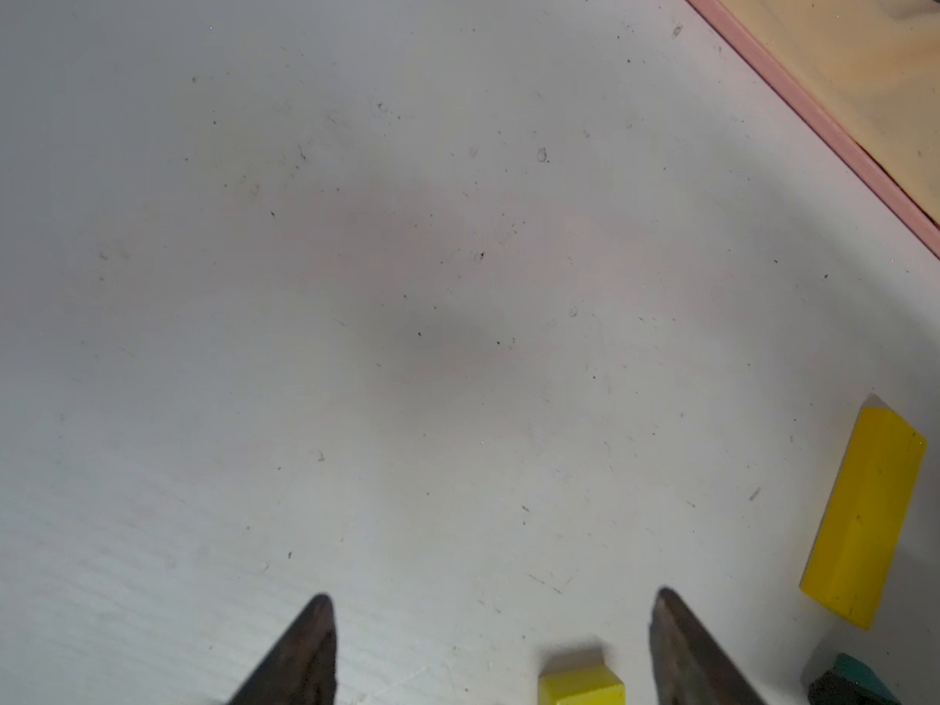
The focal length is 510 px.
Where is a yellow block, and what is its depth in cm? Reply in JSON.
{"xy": [860, 528], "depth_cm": 23.0}
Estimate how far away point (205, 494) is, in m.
0.159
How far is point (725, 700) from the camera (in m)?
0.069
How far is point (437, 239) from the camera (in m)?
0.189
